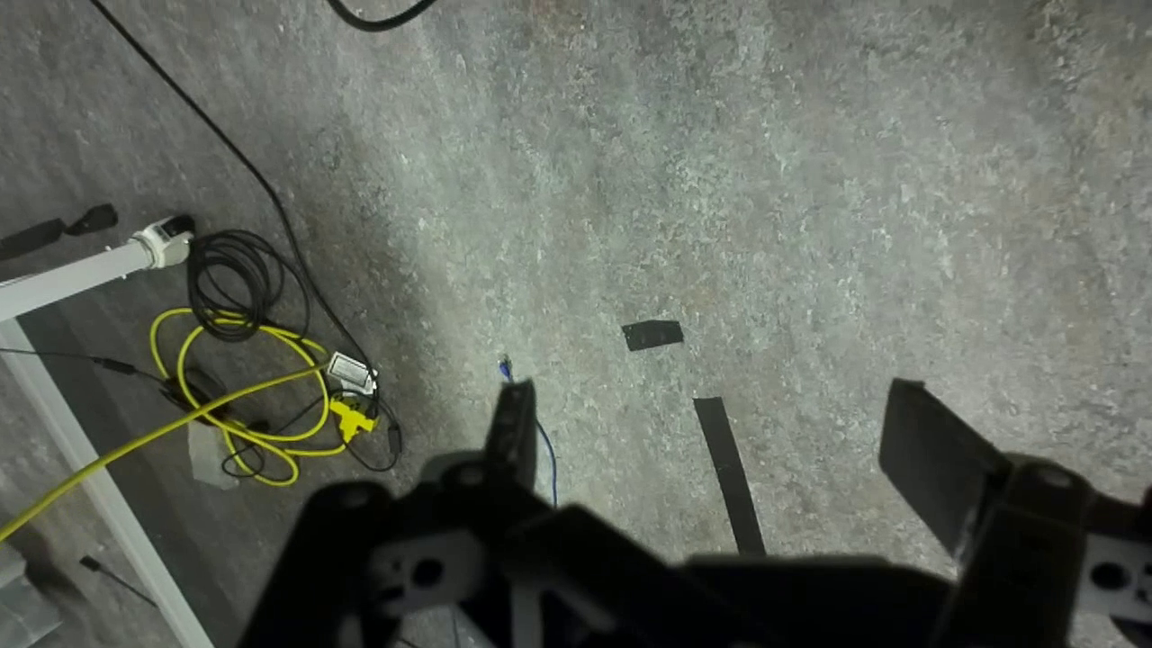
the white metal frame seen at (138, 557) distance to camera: 192.9 centimetres.
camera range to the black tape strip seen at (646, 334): 112.6 centimetres.
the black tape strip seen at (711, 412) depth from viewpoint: 114.4 centimetres.
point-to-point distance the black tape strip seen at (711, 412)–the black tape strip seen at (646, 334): 17.9 centimetres.
